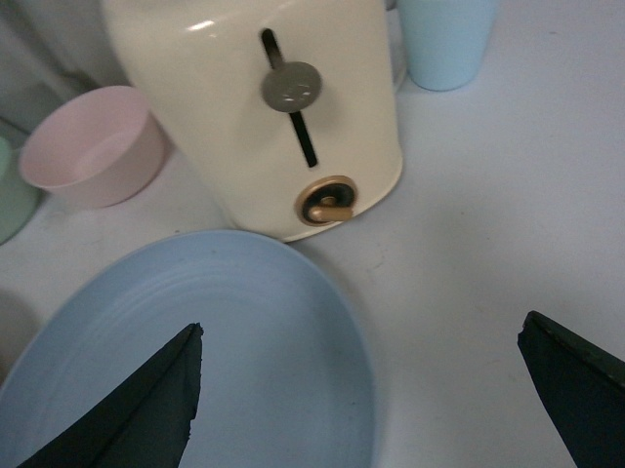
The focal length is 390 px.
Query: What distance lies between the small green bowl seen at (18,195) and the tips of the gripper?
Result: 36.1 cm
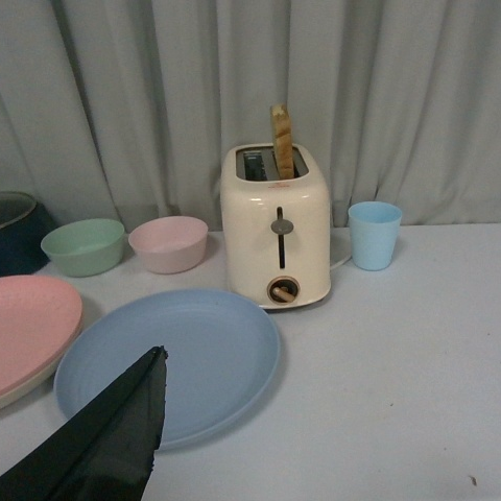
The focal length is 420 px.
Query: What distance lies between the cream two-slot toaster and the tips of the gripper?
Result: 35.8 cm
